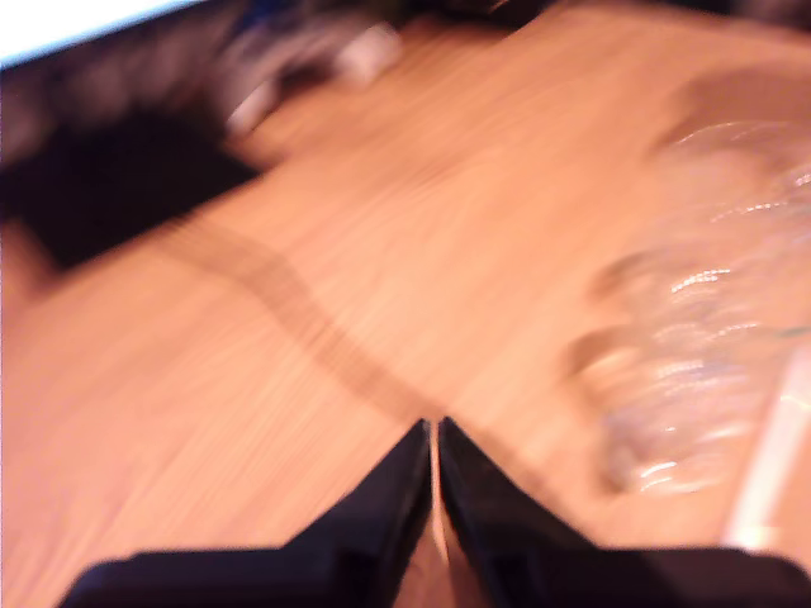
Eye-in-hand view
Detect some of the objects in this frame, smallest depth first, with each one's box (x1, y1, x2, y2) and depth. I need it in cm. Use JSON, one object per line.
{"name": "white stick", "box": [721, 347, 811, 551], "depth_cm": 26.4}
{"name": "clear plastic container", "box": [601, 123, 811, 491], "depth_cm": 33.2}

